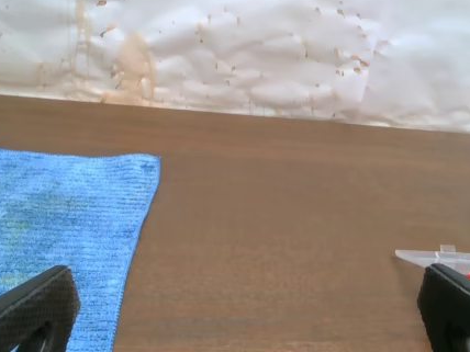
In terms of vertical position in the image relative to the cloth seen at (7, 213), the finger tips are further down.
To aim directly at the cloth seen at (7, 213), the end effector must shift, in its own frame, down.
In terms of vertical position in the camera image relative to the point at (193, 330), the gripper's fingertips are further up.
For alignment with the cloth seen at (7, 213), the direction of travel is left.
